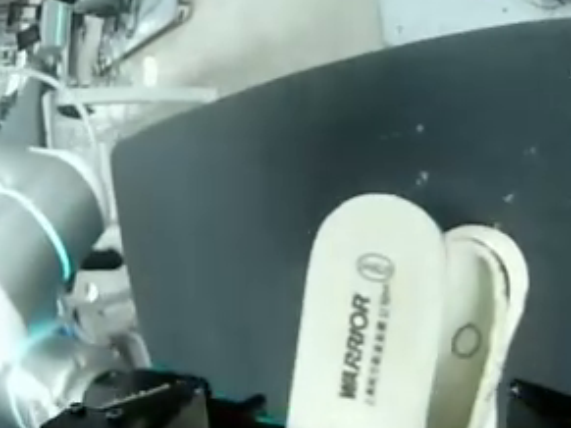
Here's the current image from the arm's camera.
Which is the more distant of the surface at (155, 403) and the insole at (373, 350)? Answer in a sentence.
The farther one is the insole at (373, 350).
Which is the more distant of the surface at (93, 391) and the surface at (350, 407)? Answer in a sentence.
The farther one is the surface at (93, 391).
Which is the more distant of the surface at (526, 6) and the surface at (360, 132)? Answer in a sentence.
The farther one is the surface at (526, 6).
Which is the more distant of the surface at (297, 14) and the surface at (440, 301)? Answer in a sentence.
The farther one is the surface at (297, 14).
